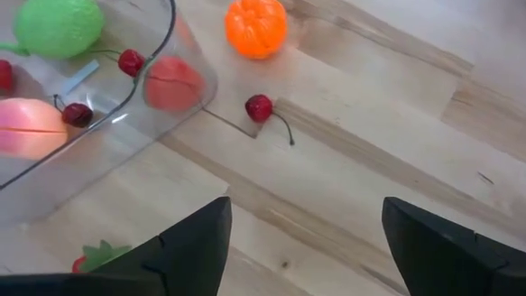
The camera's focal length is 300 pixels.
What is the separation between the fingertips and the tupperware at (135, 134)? 220 mm
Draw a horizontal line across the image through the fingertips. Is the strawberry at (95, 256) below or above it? below
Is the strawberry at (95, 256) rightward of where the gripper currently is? nope
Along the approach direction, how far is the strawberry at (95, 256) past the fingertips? 100 mm
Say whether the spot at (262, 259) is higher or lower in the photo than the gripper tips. lower
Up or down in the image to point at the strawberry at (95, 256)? down
